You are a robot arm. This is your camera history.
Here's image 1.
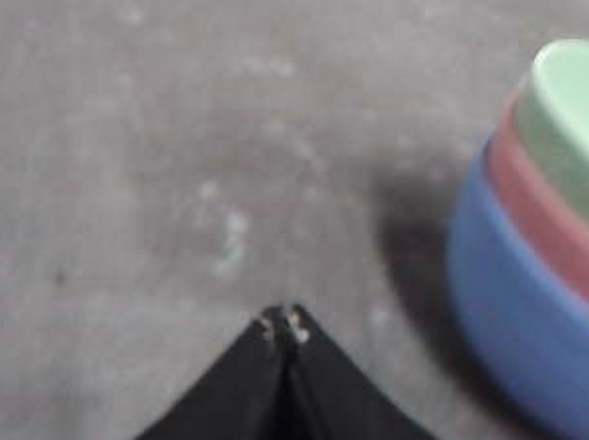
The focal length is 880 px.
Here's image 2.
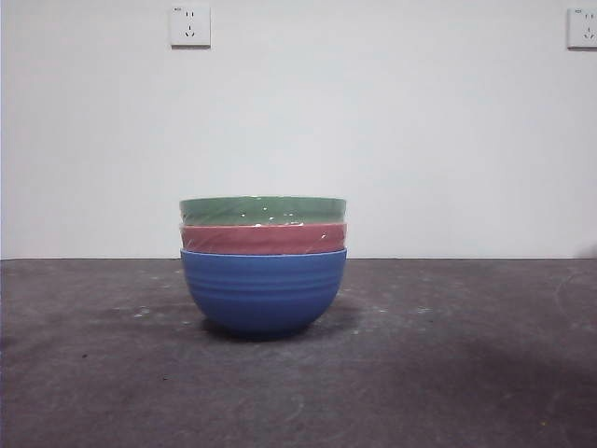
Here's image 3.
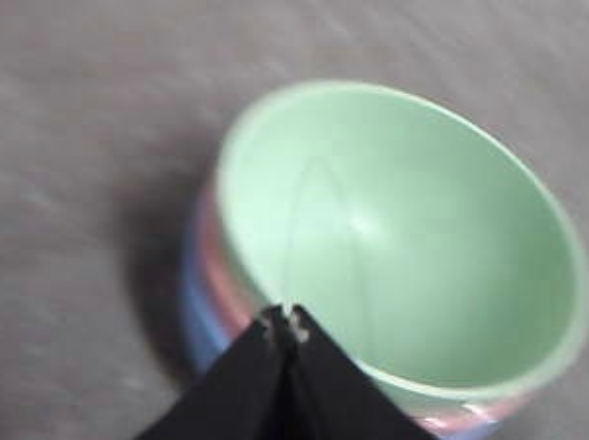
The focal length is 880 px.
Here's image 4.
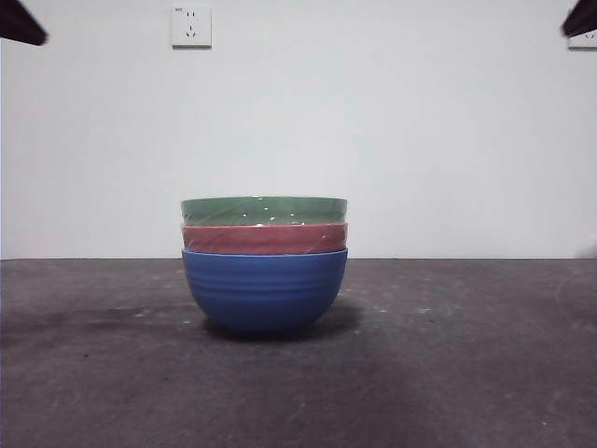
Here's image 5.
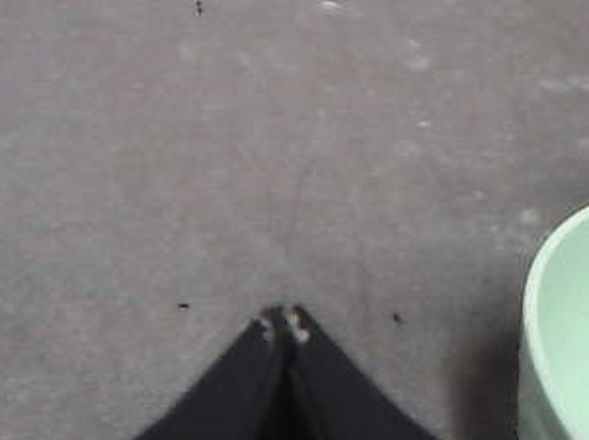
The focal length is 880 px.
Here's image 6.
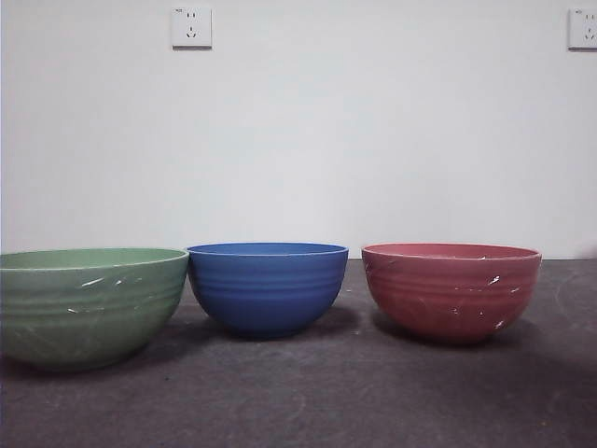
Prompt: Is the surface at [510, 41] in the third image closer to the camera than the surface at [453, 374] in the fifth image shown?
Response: No.

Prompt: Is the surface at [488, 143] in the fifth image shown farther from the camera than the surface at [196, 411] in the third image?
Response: Yes.

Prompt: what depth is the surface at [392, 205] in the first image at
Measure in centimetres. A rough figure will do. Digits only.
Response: 43

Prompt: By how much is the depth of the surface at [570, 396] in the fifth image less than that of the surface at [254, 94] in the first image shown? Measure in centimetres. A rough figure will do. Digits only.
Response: 21

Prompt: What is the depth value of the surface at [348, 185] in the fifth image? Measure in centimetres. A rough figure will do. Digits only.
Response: 38

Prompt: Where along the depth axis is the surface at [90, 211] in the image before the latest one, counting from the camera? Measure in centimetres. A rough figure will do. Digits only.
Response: 35

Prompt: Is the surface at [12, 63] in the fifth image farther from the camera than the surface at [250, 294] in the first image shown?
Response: Yes.

